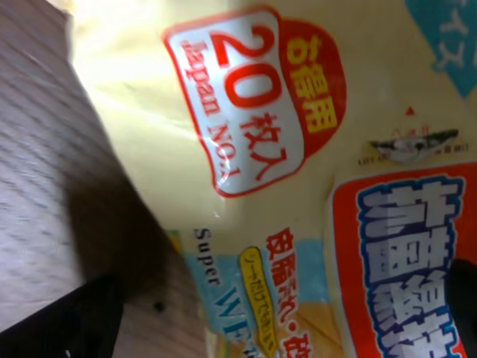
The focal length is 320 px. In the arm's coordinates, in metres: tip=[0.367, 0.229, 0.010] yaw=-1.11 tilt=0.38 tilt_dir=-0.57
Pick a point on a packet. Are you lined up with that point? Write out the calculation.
Packet: at (289, 133)
Going straight down, the gripper lands at: (273, 295)
Error right in the picture: about 0.001 m
Error up in the picture: about 0.049 m
Picture right, in the arm's axes = (cos(yaw), sin(yaw)) = (cos(-1.11), sin(-1.11)) = (0.445, -0.896)
Picture up, in the arm's axes = (-sin(yaw), cos(yaw)) = (0.896, 0.445)
Move = error right * picture right + error up * picture up = 0.001 * (0.445, -0.896) + 0.049 * (0.896, 0.445) = (0.044, 0.021) m
Goal = tip + move = (0.367, 0.229) + (0.044, 0.021) = (0.411, 0.250) m
Distance to move = sqrt(0.044^2 + 0.021^2) = 0.049 m
Lined up (within 0.02 m)? 0.049 >= 0.02, so no
